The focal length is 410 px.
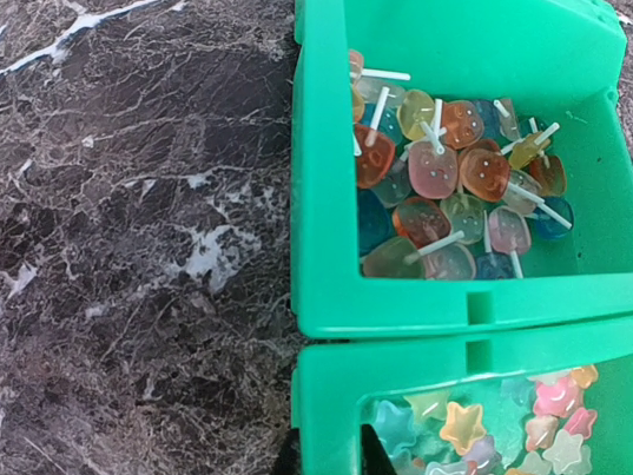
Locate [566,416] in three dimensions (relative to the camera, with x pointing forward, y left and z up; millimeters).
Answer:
(145, -111, -81)

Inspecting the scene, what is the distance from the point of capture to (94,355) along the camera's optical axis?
0.490 feet

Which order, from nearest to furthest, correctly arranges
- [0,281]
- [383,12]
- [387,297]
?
[387,297], [383,12], [0,281]

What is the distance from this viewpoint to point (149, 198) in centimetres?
16.9

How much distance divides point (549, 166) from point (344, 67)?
14.2cm

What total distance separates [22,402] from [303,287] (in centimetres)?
16.1

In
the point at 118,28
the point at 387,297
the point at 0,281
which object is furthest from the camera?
the point at 118,28

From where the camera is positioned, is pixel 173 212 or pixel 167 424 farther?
pixel 173 212

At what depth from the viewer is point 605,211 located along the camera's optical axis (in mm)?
159

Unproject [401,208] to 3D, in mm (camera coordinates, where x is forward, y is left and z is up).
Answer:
(152, -32, 11)

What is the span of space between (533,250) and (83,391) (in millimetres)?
211

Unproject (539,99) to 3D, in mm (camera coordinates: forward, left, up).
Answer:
(172, -111, 68)

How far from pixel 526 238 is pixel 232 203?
12.9cm

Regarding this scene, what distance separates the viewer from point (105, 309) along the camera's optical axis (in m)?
0.15

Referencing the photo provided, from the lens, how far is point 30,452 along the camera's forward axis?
133mm

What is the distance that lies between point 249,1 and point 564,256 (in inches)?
8.57

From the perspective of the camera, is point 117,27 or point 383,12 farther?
point 117,27

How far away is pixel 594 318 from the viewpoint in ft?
0.26

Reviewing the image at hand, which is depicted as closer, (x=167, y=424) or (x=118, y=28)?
(x=167, y=424)

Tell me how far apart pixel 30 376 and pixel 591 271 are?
0.867 feet

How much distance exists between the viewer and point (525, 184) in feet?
0.55

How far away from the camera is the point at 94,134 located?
172 millimetres

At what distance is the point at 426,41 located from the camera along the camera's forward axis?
14.3cm
